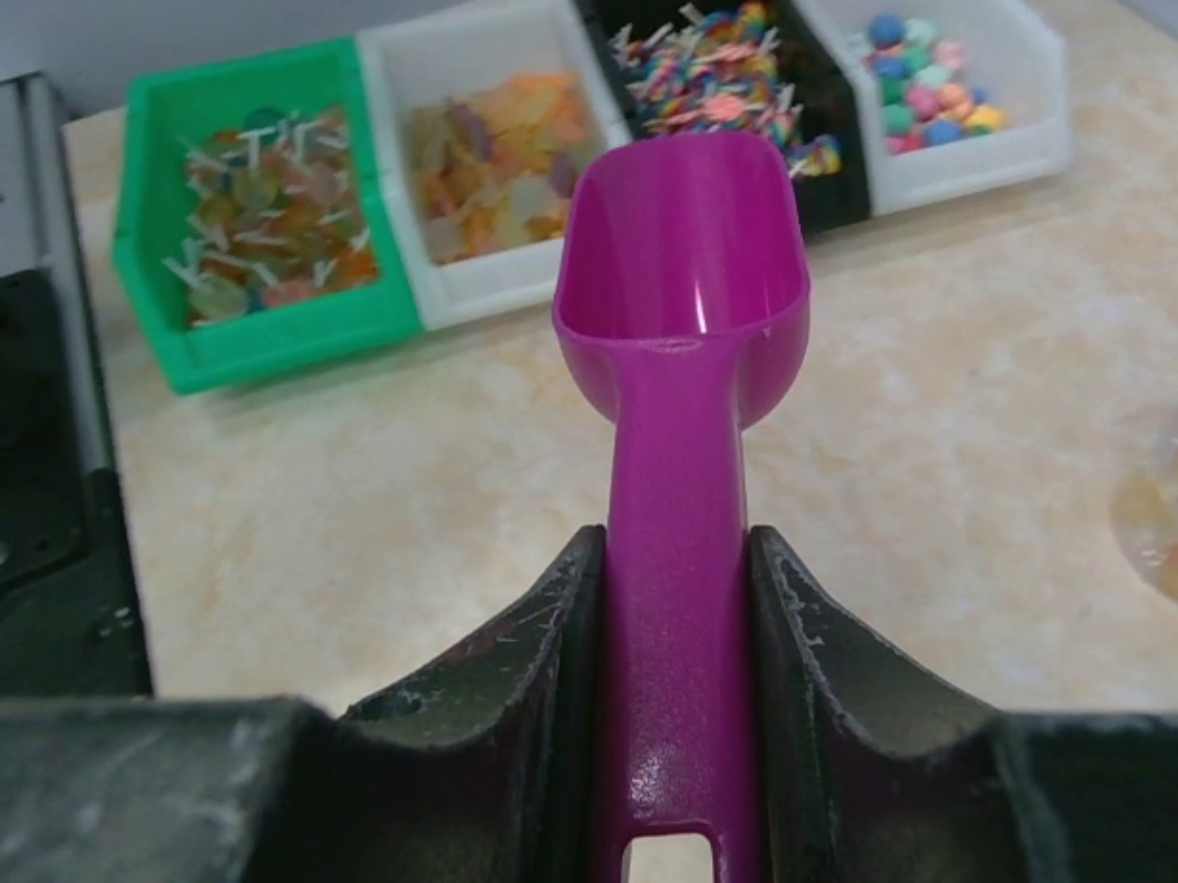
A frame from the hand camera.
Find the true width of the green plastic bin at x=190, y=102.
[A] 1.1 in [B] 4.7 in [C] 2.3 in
[B]
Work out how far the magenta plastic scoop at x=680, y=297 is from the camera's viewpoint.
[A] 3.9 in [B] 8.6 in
[B]
